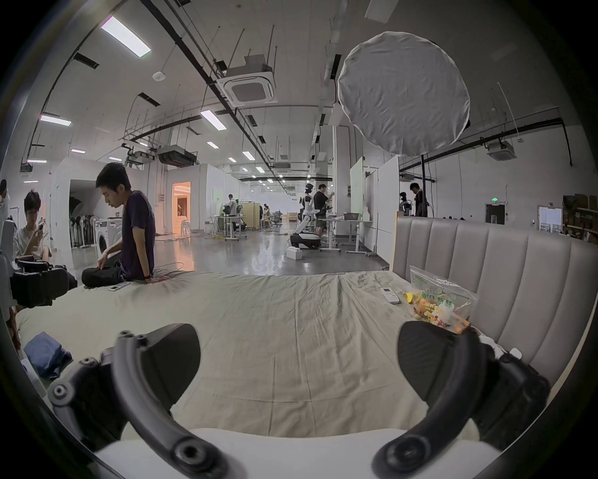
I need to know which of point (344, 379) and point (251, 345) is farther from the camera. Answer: Point (251, 345).
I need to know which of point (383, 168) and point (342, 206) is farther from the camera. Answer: Point (342, 206).
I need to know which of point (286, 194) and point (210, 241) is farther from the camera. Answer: Point (286, 194).
